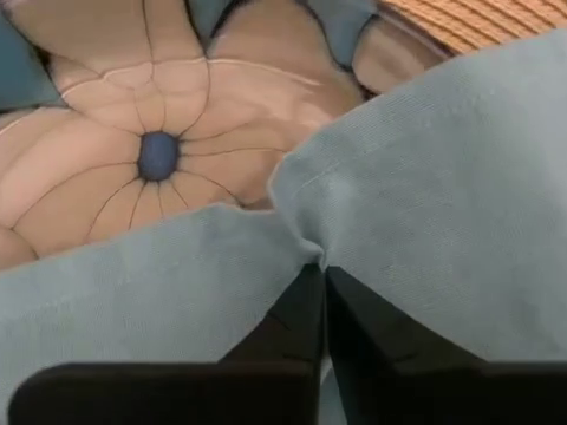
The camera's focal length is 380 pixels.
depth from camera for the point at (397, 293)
11.3 cm
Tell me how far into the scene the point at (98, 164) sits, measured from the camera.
11.6 cm
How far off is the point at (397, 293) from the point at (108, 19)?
11.5 cm
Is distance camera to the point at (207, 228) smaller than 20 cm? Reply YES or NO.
YES
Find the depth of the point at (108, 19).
10.9 cm
